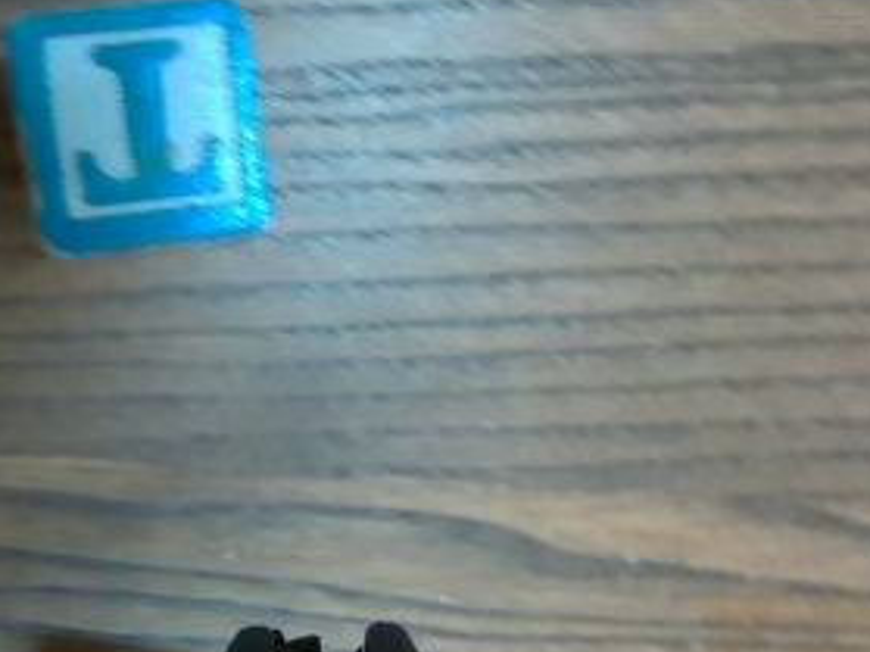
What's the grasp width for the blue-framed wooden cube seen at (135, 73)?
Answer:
Around 2.9 cm across.
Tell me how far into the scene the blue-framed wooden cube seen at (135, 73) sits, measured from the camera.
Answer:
12.5 cm from the camera.
